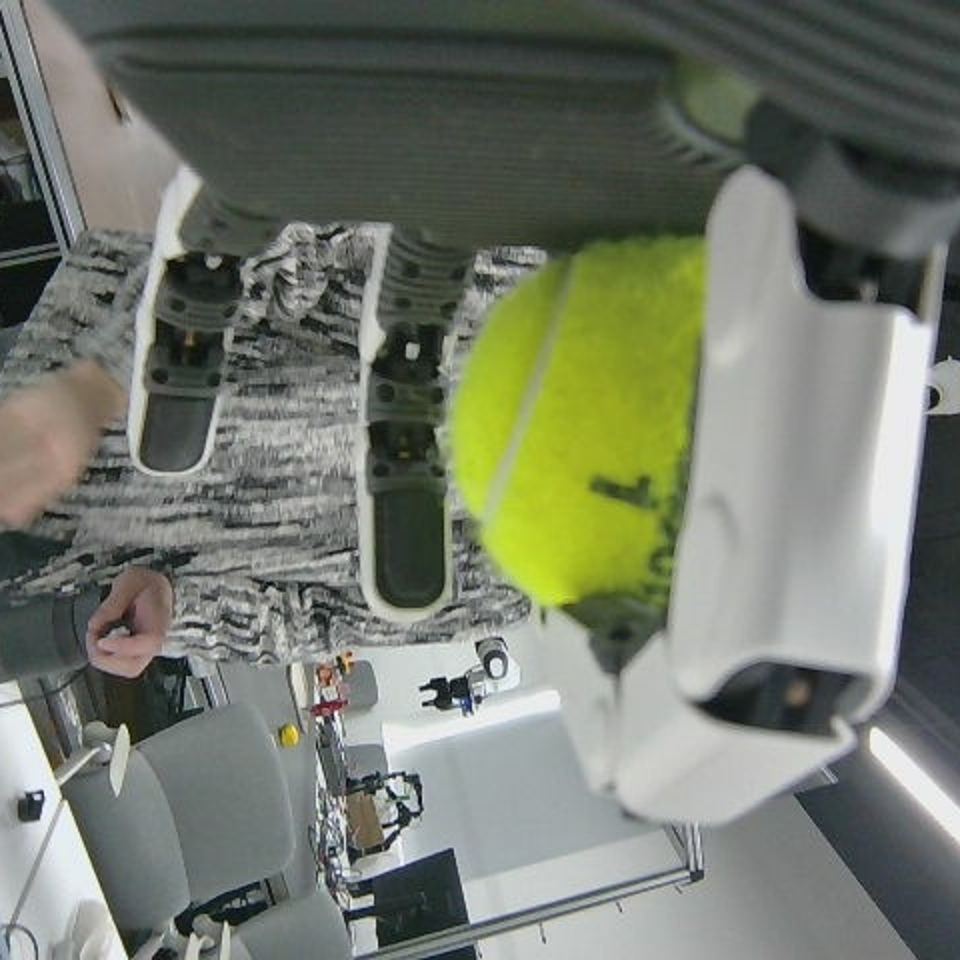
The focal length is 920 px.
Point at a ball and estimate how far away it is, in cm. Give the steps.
Location: (585, 421)
Edges: (552, 605), (589, 247)
Size in pixels = sqrt((589 - 552)^2 + (605 - 247)^2) = 360 px
Physical size: about 4.2 cm
Depth = focal length * physical size / size in pixels = 920 * 4.2 / 360 = 10.7 cm
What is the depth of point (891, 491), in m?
0.07
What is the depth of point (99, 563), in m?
1.07
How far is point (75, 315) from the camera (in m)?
1.03
